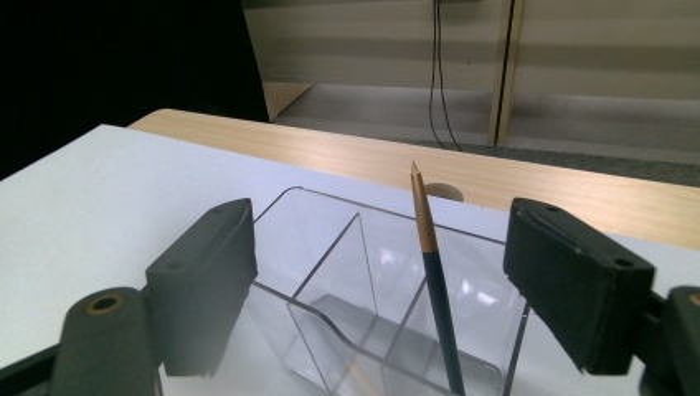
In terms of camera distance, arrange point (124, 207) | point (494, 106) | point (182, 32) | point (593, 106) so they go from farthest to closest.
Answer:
point (593, 106) > point (494, 106) > point (182, 32) > point (124, 207)

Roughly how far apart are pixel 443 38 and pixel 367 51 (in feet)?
1.042

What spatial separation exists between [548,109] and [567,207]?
153.6 cm

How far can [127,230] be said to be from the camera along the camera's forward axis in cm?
35.5

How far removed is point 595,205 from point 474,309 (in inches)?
8.45

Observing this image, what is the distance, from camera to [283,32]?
1597mm

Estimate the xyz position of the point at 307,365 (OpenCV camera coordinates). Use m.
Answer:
(-0.022, 0.090, 0.192)

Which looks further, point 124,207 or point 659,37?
point 659,37

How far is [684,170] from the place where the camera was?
1.246m

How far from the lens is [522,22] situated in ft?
3.870

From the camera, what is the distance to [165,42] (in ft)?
3.981

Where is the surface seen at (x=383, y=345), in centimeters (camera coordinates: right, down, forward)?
(2.1, 9.0, 21.8)

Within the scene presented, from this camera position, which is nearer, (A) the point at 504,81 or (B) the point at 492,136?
(A) the point at 504,81

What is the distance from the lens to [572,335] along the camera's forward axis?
7.6cm

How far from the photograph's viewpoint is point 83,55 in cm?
100.8

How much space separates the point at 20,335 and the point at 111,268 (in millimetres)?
73

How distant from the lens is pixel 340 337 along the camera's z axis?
13.8cm
